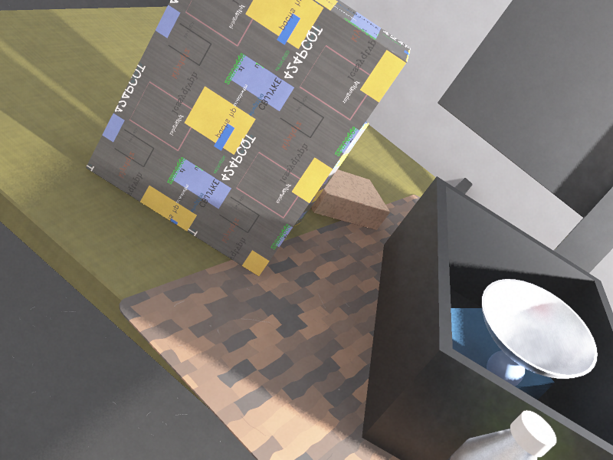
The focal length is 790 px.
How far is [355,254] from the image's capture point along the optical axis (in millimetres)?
990

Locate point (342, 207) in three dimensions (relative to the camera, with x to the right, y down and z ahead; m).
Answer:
(0.047, -0.029, 1.025)

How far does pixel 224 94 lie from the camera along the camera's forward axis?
2.466 feet

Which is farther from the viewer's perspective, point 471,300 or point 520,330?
point 471,300

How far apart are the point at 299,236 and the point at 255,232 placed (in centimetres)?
14.5

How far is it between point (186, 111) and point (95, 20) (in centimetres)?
43.0

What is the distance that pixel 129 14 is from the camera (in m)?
1.196

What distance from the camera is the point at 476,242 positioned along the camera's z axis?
1020mm

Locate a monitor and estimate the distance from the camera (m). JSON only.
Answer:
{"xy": [550, 108], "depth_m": 1.095}

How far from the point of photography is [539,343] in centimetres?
85.8

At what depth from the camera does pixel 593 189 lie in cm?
109.5

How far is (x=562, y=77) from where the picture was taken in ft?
3.538

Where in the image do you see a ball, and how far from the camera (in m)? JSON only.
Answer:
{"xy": [506, 368], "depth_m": 0.826}

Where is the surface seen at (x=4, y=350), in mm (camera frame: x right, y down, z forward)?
(-672, 268, 1758)

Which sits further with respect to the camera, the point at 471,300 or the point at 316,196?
the point at 471,300

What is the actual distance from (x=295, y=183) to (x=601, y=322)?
43.3cm

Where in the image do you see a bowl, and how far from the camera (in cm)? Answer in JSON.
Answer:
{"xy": [538, 330], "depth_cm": 87.6}

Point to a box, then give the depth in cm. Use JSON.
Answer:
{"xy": [352, 201], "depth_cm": 102.3}

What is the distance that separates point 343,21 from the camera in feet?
2.306

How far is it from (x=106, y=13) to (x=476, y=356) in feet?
2.354

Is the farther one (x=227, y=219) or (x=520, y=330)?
(x=520, y=330)
